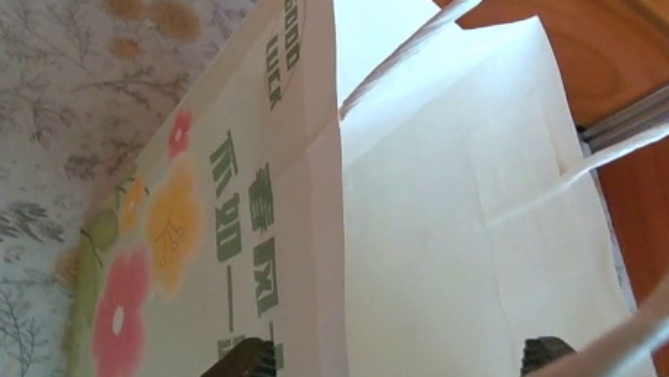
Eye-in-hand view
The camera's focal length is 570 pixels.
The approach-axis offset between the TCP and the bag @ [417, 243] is 11 cm.
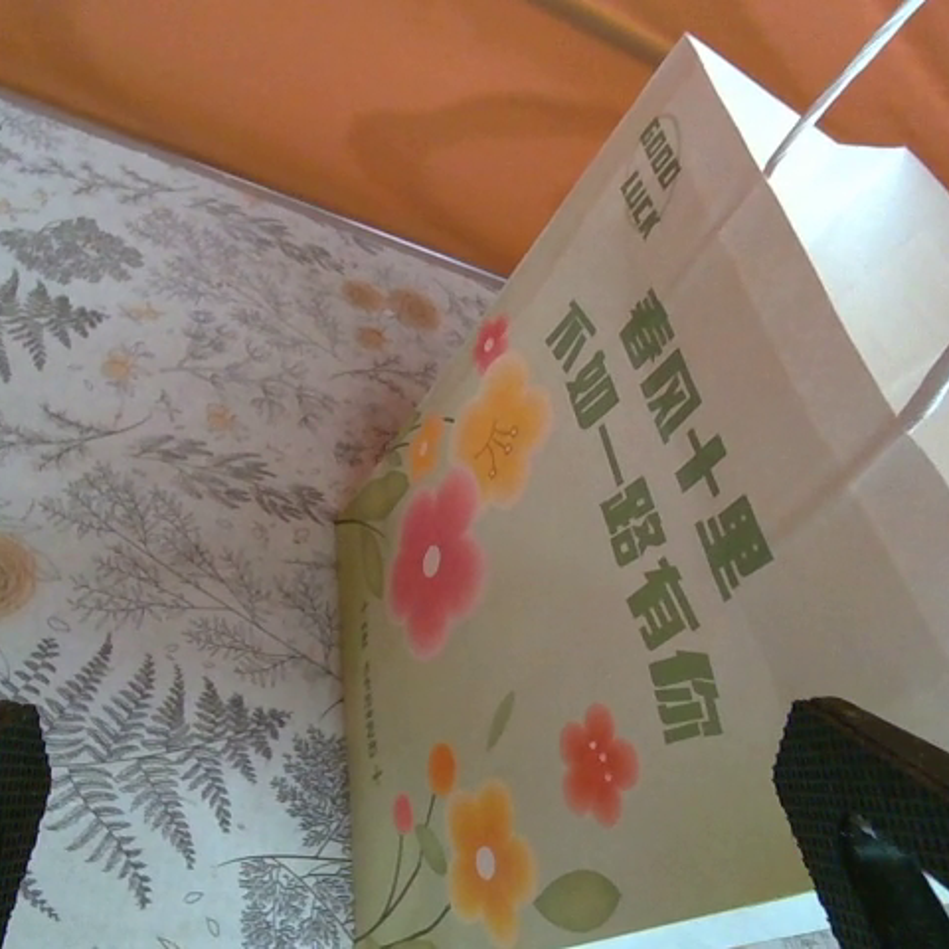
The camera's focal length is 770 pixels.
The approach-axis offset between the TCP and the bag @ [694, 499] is 9 cm.
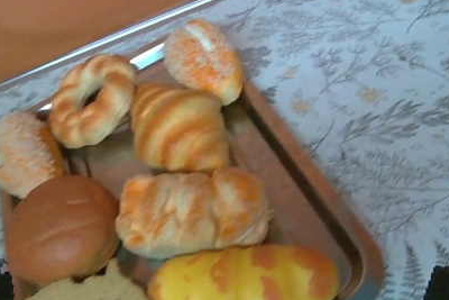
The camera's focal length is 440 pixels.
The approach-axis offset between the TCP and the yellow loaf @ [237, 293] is 12 cm.
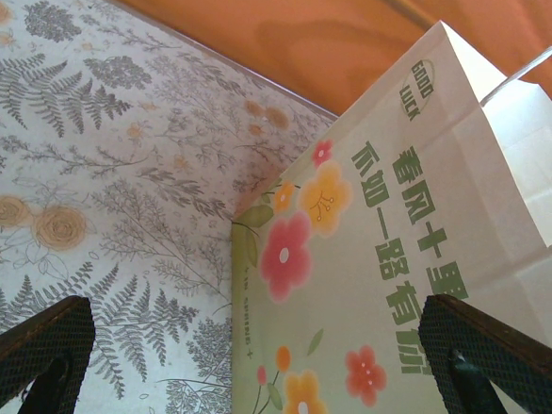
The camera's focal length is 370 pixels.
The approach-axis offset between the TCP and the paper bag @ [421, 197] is 10 cm.
